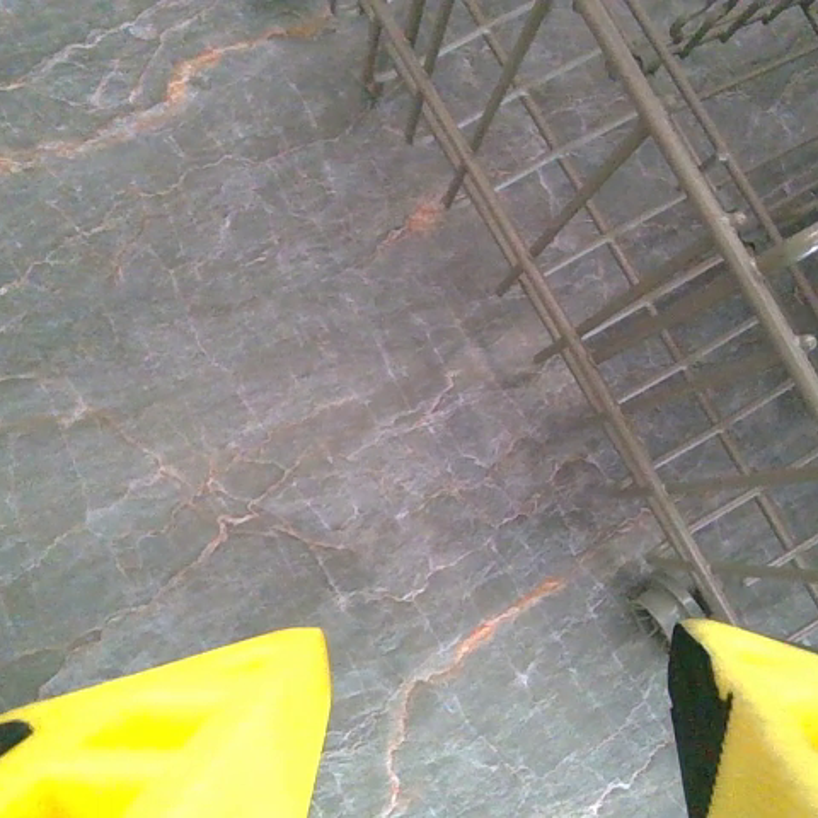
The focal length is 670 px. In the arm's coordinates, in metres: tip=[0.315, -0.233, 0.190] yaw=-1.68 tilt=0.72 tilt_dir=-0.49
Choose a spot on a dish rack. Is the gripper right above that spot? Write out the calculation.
Dish rack: at (817, 413)
Spot straight below the gripper: (362, 592)
Offset right in the image ≈ 0.073 m
Offset up in the image ≈ 0.042 m
Image right, in the arm's axes = (cos(yaw), sin(yaw)) = (cos(-1.68), sin(-1.68)) = (-0.109, -0.994)
Image up, in the arm's axes = (-sin(yaw), cos(yaw)) = (0.994, -0.109)
Move = offset right · image right + offset up · image up = 0.073 · (-0.109, -0.994) + 0.042 · (0.994, -0.109) = (0.034, -0.077) m
New position = tip + move = (0.315, -0.233) + (0.034, -0.077) = (0.349, -0.310) m
Distance to move = √(0.034² + (-0.077)²) = 0.084 m
Lined up (within 0.02 m)? 0.084 ≥ 0.02, so no
